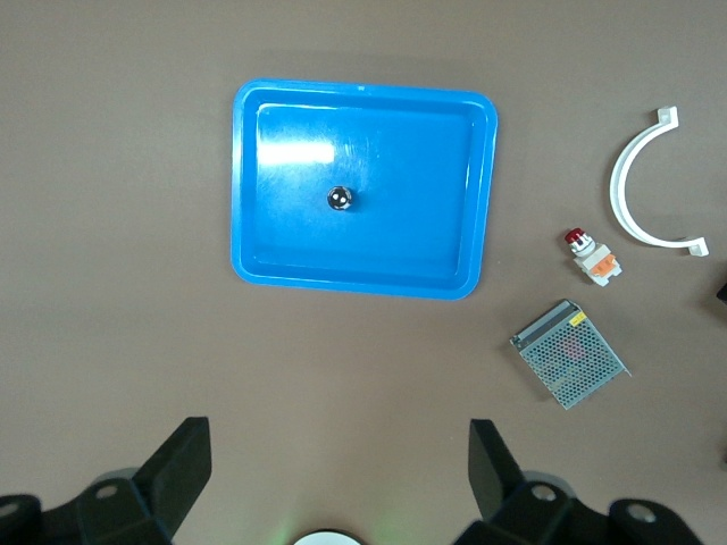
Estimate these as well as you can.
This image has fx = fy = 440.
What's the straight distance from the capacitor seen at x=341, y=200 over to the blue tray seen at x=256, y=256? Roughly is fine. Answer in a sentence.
The 3D distance between the capacitor seen at x=341, y=200 and the blue tray seen at x=256, y=256 comes to 15 cm.
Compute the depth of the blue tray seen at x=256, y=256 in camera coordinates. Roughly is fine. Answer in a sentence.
From where the picture was taken, the blue tray seen at x=256, y=256 is about 61 cm away.
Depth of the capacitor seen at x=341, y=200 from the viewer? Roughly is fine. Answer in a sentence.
Looking through the camera, the capacitor seen at x=341, y=200 is about 55 cm away.
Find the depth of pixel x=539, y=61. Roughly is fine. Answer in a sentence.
The distance between the camera and pixel x=539, y=61 comes out to 56 cm.
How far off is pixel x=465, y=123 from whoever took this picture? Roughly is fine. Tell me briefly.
The distance from the camera to pixel x=465, y=123 is 57 cm.
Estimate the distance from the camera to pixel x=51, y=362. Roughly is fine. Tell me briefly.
The range from the camera to pixel x=51, y=362 is 66 cm.
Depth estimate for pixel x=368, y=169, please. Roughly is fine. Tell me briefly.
From the lens, pixel x=368, y=169 is about 59 cm away.
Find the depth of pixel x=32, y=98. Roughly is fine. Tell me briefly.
The camera is separated from pixel x=32, y=98 by 59 cm.
